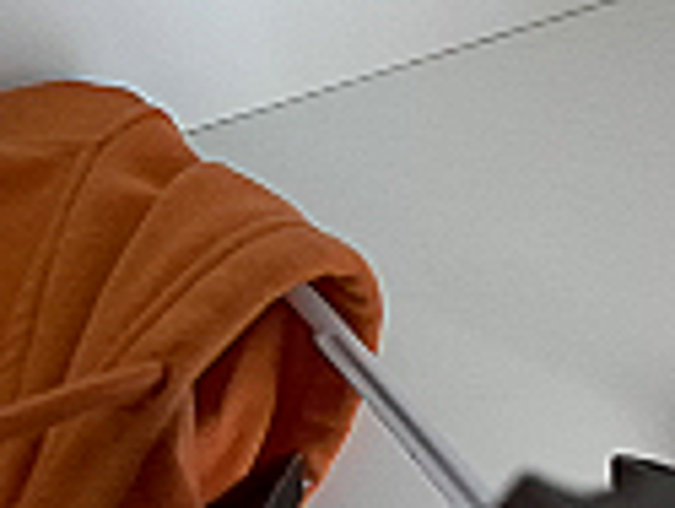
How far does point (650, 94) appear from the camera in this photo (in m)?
0.255

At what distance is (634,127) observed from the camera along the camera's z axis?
248 millimetres

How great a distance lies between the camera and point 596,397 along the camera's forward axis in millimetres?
196

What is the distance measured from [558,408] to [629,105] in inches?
6.61

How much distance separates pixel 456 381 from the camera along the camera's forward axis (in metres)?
0.203

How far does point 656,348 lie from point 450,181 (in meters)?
0.120

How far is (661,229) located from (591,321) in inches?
2.41

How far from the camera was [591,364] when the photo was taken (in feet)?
0.661

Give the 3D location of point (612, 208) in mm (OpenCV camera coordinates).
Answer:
(135, -22, 230)

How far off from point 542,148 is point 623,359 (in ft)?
0.365

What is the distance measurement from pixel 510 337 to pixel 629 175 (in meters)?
0.108

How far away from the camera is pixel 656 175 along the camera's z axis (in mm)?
236

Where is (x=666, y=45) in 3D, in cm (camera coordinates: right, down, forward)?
(18.6, -11.7, 26.6)

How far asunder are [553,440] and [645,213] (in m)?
0.120

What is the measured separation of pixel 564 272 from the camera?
21.9 centimetres

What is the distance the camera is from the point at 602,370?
20.0 centimetres

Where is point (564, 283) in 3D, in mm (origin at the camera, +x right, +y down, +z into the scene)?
(104, 14, 217)

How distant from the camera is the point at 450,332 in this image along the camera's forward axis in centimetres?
21.1
